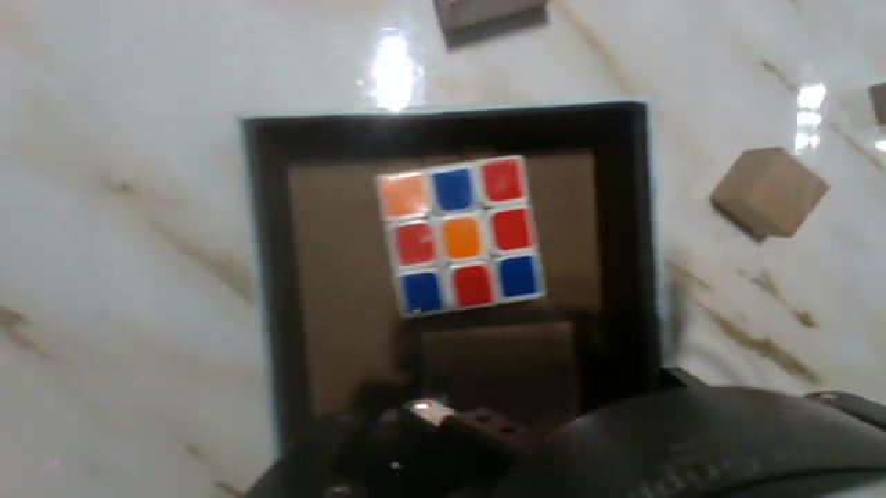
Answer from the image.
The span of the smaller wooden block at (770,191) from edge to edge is 1.6 in.
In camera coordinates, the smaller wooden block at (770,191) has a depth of 10.7 in.
